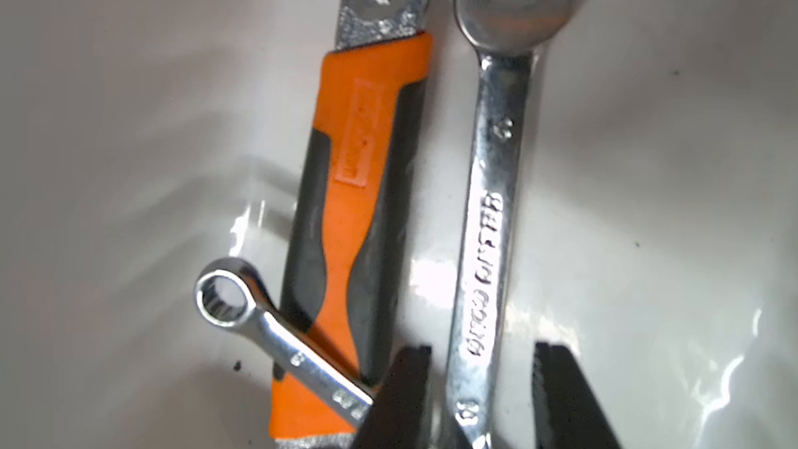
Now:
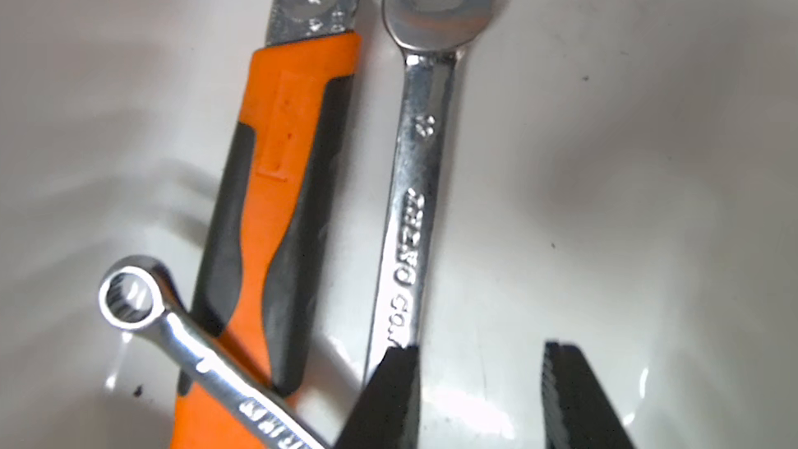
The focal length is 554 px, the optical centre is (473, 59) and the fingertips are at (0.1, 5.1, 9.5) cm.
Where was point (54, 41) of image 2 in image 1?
[128, 66]
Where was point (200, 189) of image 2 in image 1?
[283, 185]
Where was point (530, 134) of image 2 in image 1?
[613, 131]
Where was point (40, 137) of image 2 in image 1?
[126, 158]
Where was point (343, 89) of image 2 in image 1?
[416, 92]
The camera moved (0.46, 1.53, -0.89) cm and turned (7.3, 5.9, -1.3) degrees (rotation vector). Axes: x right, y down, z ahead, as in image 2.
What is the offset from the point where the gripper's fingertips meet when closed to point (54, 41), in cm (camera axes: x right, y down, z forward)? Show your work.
In image 1: (128, 66)
Lens distortion: small
Corrected for the turn = (128, 66) rotated by (-7.3, -5.9, 1.3) degrees = (38, 131)
Shift in y = 131 - 41 = 90 px
Pixels from centre = 131 - 59 = 72 px
Depth = (focal length * move down - pixels from centre * move ahead) / shift = (554 * 1.53 - 72 * (-0.89)) / 90 = (847.62 - (-64.08)) / 90 = 911.7 / 90 = 10.1 cm
Right of the camera = (x - centre x) * depth / focal length = (54 - 473) * 10.1 / 554 = -7.6 cm
Down from the camera = (y - centre y) * depth / focal length = (41 - 59) * 10.1 / 554 = -0.3 cm
From the fingertips = (right, down, depth) - fingertips = (-7.6, -0.3, 10.1) - (0.1, 5.1, 9.5) = (-7.7, -5.4, 0.6) cm
Between the fingers? no
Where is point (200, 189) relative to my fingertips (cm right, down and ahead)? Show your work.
In image 1: (283, 185)
Lens distortion: small
Corrected for the turn = (283, 185) rotated by (-7.3, -5.9, 1.3) degrees = (204, 264)
Shift in y = 264 - 189 = 75 px
Pixels from centre = 264 - 59 = 205 px
Depth = (focal length * move down - pixels from centre * move ahead) / shift = (554 * 1.53 - 205 * (-0.89)) / 75 = (847.62 - (-182.45)) / 75 = 1030.07 / 75 = 13.7 cm
Right of the camera ≈ -6.8 cm
Down from the camera ≈ 3.0 cm
From the fingertips = (right, down, depth) - fingertips = (-6.8, 3.0, 13.7) - (0.1, 5.1, 9.5) = (-6.9, -2.1, 4.2) cm
Between the fingers? no
